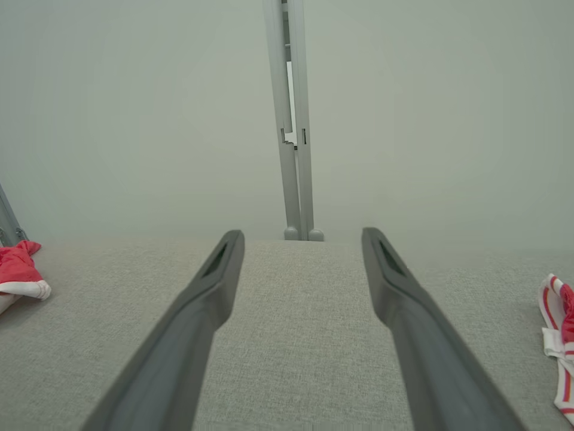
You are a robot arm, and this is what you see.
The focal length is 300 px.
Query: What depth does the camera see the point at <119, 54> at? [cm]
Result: 72.7 cm.
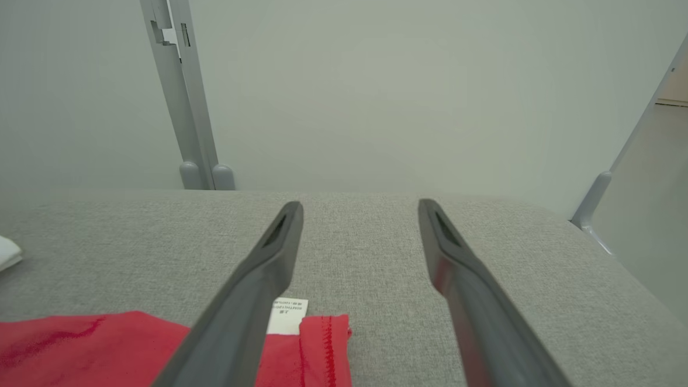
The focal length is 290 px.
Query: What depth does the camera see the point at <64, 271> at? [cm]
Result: 20.6 cm.
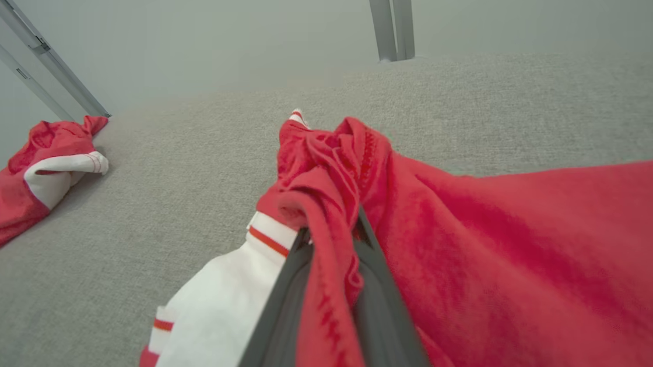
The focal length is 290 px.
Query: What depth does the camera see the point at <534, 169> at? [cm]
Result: 15.1 cm.
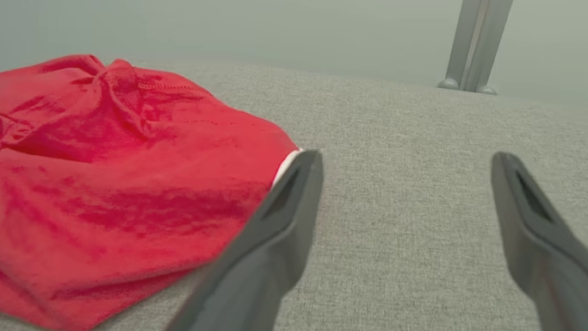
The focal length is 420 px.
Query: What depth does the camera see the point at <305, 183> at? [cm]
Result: 9.3 cm.
